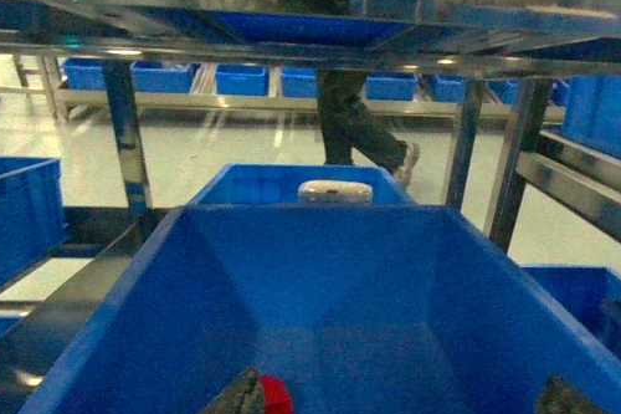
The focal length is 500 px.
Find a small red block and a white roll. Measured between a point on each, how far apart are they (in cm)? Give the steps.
Small red block: pixel (275, 402), depth: about 48.7 cm
White roll: pixel (334, 190), depth: about 87.9 cm
Difference in the image plane: about 27.6 cm
Depth difference = 87.9 - 48.7 = 39.2 cm
Total distance = sqrt(difference in the image plane^2 + depth difference^2) = sqrt(27.6^2 + 39.2^2) = 47.9 cm
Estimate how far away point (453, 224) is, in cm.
61.3
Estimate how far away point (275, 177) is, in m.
1.044
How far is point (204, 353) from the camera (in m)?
0.608
